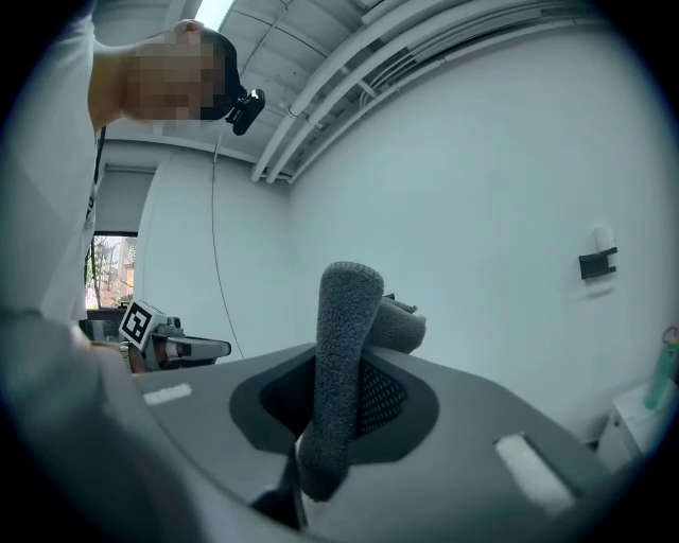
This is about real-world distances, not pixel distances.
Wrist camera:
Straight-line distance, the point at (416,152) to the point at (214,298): 193 centimeters.
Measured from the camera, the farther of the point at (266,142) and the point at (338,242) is the point at (266,142).
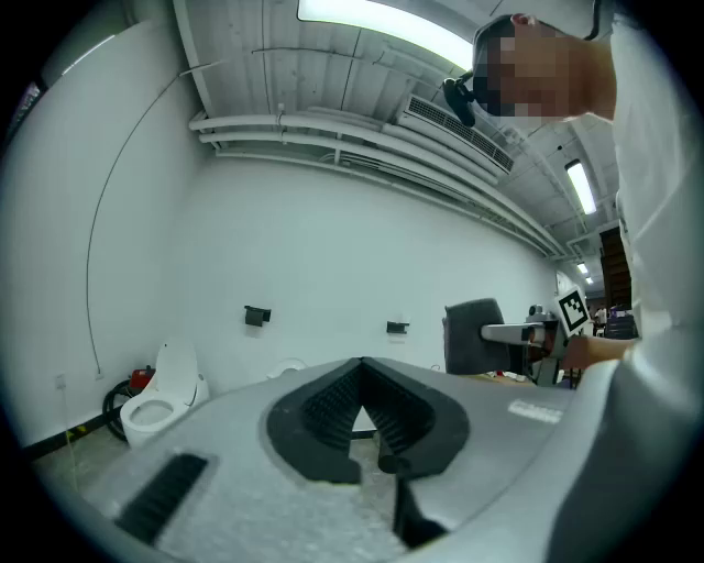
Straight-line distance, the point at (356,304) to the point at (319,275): 39 centimeters.
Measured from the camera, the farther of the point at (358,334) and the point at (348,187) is the point at (348,187).
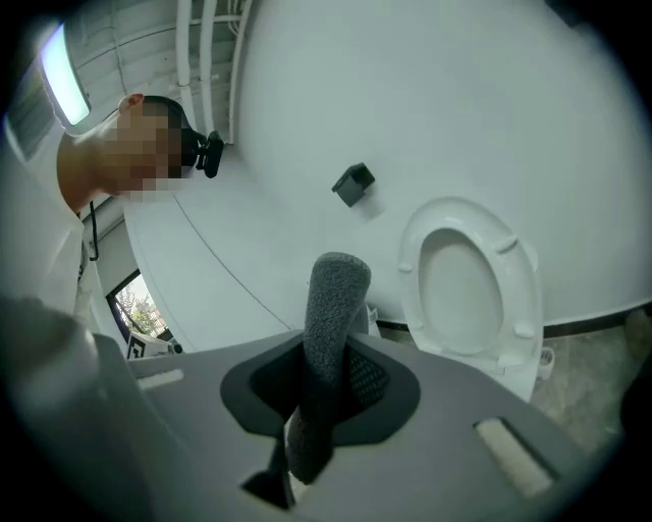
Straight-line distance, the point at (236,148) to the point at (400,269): 222 centimeters.
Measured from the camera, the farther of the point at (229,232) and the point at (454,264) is the point at (229,232).
